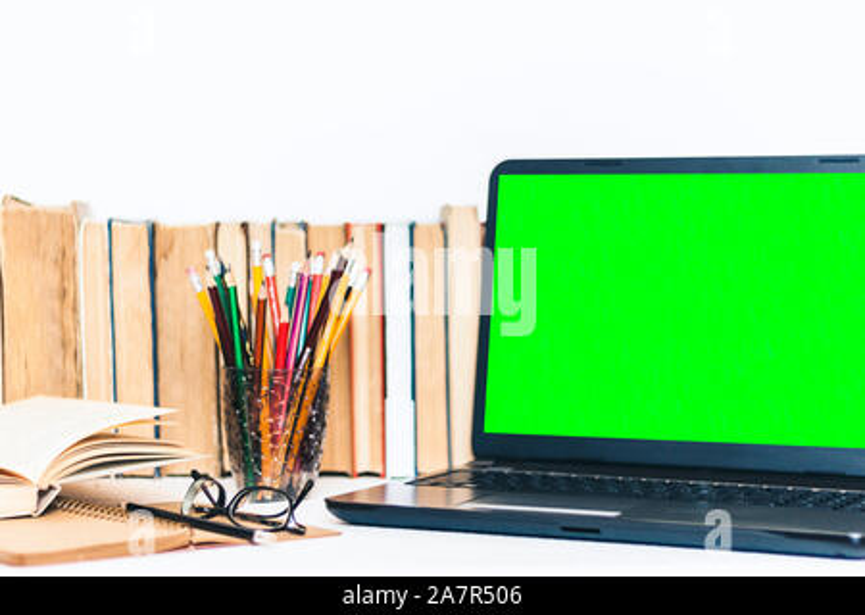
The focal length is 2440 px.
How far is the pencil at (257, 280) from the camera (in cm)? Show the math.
Opposite edges: (255, 241), (255, 311)
Real size across the line of sight ~ 5.5 cm
Size in pixels = 311 - 241 = 70 px
Distance = focal length * real size / size in pixels = 2440 * 5.5 / 70 = 191.7 cm
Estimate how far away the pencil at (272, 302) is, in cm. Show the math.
Opposite edges: (264, 253), (278, 338)
Real size across the line of sight ~ 6.8 cm
Size in pixels = sqrt((278 - 264)**2 + (338 - 253)**2) = 86 px
Distance = focal length * real size / size in pixels = 2440 * 6.8 / 86 = 192.9 cm
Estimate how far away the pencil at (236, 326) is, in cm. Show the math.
Opposite edges: (229, 272), (241, 368)
Real size across the line of sight ~ 7.6 cm
Size in pixels = sqrt((241 - 229)**2 + (368 - 272)**2) = 97 px
Distance = focal length * real size / size in pixels = 2440 * 7.6 / 97 = 191.2 cm
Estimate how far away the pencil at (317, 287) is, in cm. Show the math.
Opposite edges: (313, 255), (310, 330)
Real size across the line of sight ~ 5.9 cm
Size in pixels = sqrt((313 - 310)**2 + (330 - 255)**2) = 75 px
Distance = focal length * real size / size in pixels = 2440 * 5.9 / 75 = 191.9 cm
